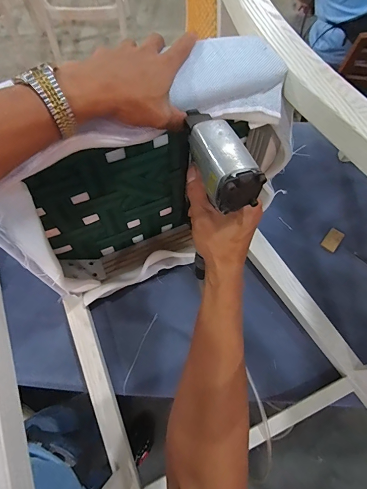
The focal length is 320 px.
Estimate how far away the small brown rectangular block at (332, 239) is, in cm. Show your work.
Edge pixels: (338, 230), (326, 250)
Physical size ≈ 5.6 cm
Size in the image = √((338 - 326)² + (250 - 230)²) = 23 px
Depth = focal length × physical size / size in the image = 320 × 5.6 / 23 = 77.9 cm
